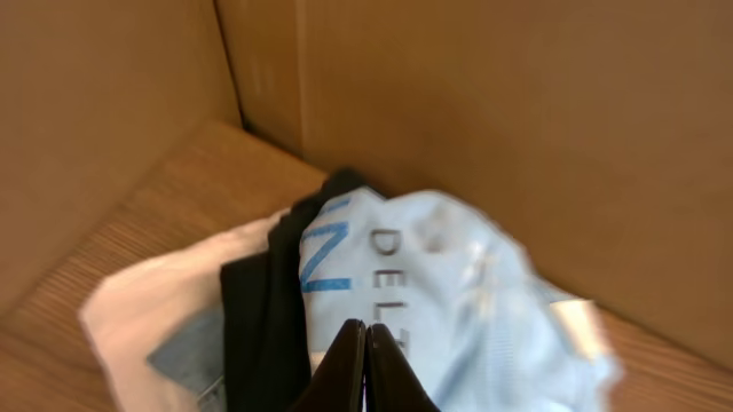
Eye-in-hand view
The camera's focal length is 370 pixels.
What planar move lines the claw up with the black garment at pixel 266,338, no forward motion?
left by 2.3 inches / down by 3.6 inches

How far does the TCP still need to travel forward to reach the level of the black garment at pixel 266,338?
3.5 inches

Does the fabric at pixel 414,267 lie left or right of the jaws?
right

Along the gripper's forward direction, how far do the fingertips have left to the fabric at pixel 414,267?
3.5 inches

